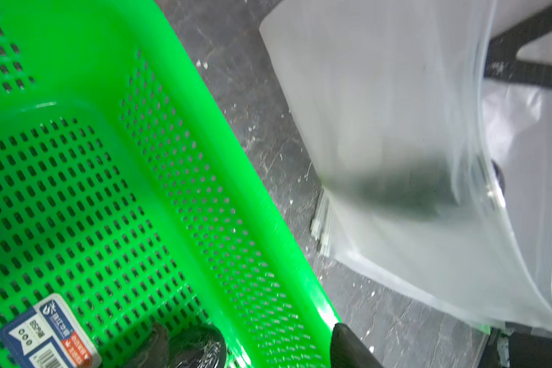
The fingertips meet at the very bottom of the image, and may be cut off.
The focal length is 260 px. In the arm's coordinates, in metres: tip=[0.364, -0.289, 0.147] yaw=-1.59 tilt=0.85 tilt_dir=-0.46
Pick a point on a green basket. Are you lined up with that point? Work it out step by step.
Green basket: at (64, 157)
Where the gripper would land if lowered vertically: (181, 307)
Offset right in the image: about -0.092 m
Offset up in the image: about 0.101 m
Image right, in the arm's axes = (cos(yaw), sin(yaw)) = (cos(-1.59), sin(-1.59)) = (-0.019, -1.000)
Image up, in the arm's axes = (-sin(yaw), cos(yaw)) = (1.000, -0.019)
Move = offset right * image right + offset up * image up = -0.092 * (-0.019, -1.000) + 0.101 * (1.000, -0.019) = (0.103, 0.090) m
Goal = tip + move = (0.364, -0.289) + (0.103, 0.090) = (0.467, -0.199) m
Length of the move = sqrt(0.103^2 + 0.090^2) = 0.137 m
Lined up (within 0.02 m)? 0.137 >= 0.02, so no
